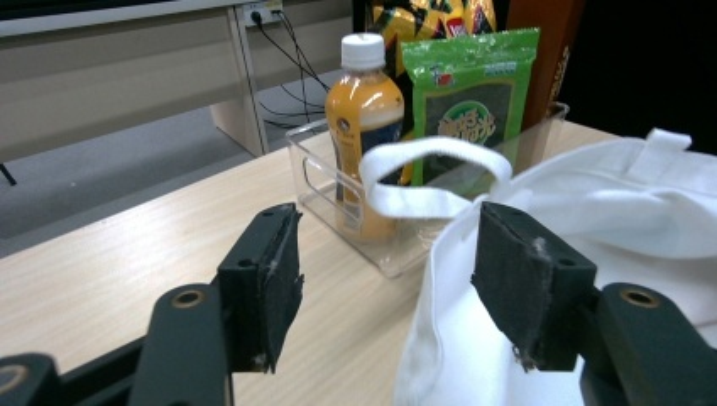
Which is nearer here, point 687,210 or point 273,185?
point 687,210

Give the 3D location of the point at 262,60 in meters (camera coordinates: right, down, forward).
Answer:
(-0.400, -0.599, 1.535)

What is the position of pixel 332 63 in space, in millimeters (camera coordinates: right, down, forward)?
(-126, -667, 1754)

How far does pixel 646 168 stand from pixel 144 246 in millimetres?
425

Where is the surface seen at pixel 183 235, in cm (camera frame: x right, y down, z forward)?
(-17.0, 3.2, 35.5)

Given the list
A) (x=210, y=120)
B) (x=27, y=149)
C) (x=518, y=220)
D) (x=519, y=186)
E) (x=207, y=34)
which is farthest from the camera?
(x=210, y=120)

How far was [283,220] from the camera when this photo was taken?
0.093m

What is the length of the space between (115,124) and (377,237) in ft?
4.446

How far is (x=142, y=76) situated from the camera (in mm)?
1287

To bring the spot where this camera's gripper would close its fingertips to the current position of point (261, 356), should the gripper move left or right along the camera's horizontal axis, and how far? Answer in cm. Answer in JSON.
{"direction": "left", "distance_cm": 3.0}

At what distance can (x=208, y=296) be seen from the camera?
6.7 centimetres

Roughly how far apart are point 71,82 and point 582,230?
1.460 metres

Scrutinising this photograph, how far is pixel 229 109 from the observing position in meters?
1.789

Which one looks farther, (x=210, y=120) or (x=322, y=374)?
(x=210, y=120)

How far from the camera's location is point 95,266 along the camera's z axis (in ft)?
1.066

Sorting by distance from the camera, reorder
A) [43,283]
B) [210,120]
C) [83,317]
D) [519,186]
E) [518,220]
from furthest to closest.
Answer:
1. [210,120]
2. [43,283]
3. [83,317]
4. [519,186]
5. [518,220]

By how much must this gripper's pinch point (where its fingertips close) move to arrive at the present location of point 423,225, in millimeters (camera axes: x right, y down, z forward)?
(44, 11, 188)

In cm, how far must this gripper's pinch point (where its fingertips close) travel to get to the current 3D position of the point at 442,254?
6.0

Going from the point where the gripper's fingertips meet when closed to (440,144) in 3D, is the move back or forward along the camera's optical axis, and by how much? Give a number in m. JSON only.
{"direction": "forward", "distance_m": 0.065}

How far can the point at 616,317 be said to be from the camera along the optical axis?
2.36 inches

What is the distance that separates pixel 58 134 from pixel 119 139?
82.1 centimetres

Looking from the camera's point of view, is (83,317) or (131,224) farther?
(131,224)

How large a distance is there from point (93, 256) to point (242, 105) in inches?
56.14

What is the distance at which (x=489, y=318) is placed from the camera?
6.86 inches

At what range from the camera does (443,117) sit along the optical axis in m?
0.324

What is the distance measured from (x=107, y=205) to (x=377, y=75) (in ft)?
5.294

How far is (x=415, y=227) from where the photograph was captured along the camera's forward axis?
0.984 feet
